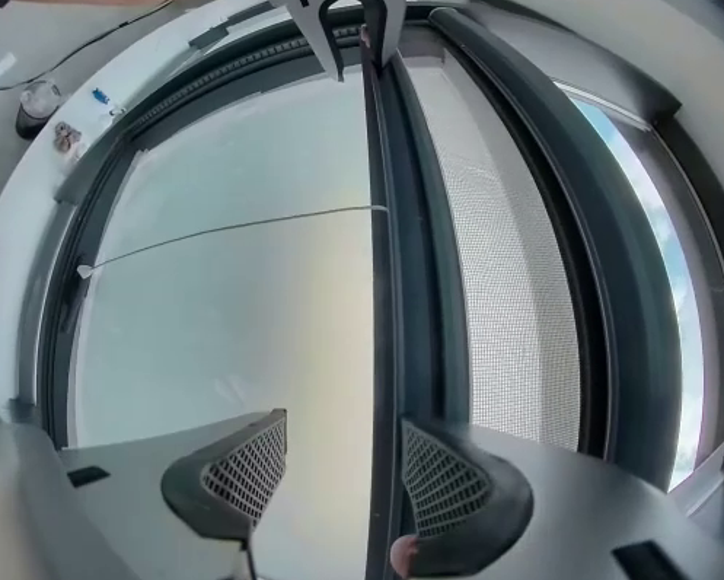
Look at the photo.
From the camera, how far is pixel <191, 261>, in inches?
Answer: Around 9.6 inches
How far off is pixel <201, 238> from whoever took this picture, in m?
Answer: Around 0.252 metres
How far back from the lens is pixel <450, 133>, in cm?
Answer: Around 25.7 centimetres
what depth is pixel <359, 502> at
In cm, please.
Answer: Around 14.5 centimetres
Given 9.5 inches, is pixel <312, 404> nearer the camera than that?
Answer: Yes
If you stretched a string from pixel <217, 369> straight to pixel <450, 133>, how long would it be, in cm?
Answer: Around 40.6 centimetres
